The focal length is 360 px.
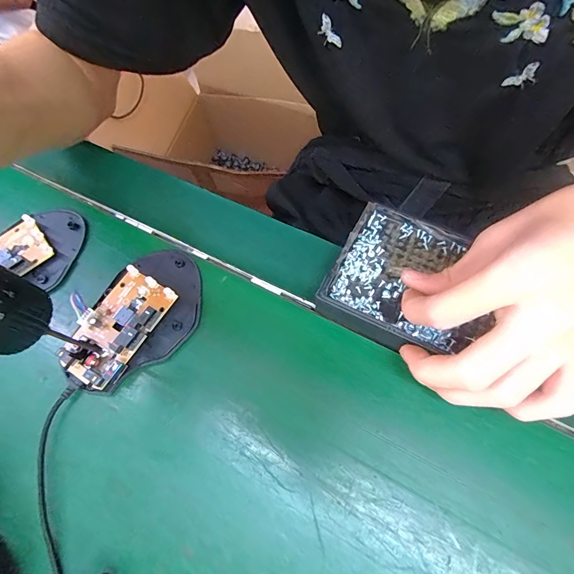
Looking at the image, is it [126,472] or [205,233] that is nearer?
[126,472]

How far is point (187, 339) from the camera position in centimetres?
25.2

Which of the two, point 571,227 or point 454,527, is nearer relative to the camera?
point 571,227

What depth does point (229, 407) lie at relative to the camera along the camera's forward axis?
0.762 ft

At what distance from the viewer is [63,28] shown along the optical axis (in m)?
0.275

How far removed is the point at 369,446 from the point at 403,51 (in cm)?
26.3

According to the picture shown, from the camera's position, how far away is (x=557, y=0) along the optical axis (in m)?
0.194

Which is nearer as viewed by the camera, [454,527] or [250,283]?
[454,527]

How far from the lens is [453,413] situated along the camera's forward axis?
21.9cm

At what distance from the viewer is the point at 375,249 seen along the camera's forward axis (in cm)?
25.8

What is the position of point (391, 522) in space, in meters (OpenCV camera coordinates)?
(0.057, 0.129, 0.199)

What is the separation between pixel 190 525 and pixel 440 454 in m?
0.149

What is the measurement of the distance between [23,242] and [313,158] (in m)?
0.292

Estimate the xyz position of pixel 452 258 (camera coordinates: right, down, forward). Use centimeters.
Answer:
(11.6, -2.0, 25.4)

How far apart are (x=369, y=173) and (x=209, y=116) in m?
0.851

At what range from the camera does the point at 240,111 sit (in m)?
1.151

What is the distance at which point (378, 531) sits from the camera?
7.80 inches

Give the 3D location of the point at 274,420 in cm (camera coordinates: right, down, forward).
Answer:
(-0.8, 8.3, 22.6)

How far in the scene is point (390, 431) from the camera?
0.716 feet

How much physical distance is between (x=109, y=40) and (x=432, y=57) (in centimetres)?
24.6

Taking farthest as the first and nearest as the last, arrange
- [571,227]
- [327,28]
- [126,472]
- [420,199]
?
[420,199] → [327,28] → [126,472] → [571,227]

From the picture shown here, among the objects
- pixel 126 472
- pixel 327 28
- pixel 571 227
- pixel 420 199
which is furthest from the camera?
pixel 420 199

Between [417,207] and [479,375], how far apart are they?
0.224 m
